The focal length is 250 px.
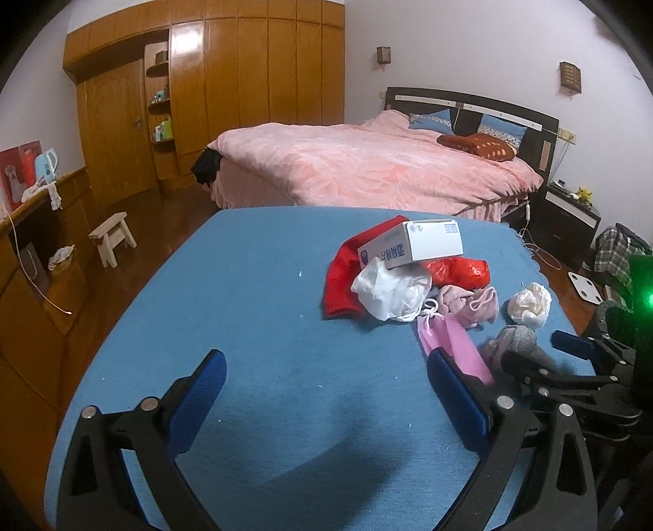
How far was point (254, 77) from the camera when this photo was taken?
6.920ft

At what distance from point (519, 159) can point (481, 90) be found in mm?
781

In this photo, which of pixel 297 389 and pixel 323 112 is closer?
pixel 297 389

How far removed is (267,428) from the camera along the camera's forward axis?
0.489 feet

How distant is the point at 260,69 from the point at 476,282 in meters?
3.19

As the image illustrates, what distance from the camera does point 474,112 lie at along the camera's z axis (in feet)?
5.15

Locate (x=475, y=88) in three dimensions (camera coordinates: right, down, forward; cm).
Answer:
(136.2, -174.1, 147.6)

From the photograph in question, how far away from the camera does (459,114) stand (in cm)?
169.5

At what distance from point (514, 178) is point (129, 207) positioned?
3393 mm

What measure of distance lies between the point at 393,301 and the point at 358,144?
3.171 ft

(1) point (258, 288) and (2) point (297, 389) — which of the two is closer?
(2) point (297, 389)

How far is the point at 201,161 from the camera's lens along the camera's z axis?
1.39 metres

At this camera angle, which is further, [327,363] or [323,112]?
[323,112]

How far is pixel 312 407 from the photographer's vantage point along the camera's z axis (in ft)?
0.54

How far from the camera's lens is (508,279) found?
28.2 centimetres

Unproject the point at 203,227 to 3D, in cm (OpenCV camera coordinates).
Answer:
(-21.7, -9.0, 39.6)

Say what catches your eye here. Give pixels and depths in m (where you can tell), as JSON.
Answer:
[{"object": "stool", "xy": [112, 237], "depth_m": 1.160}, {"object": "side counter", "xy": [37, 229]}, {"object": "pink bed", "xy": [367, 163], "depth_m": 0.616}]

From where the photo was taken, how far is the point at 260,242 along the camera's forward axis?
1.137 ft
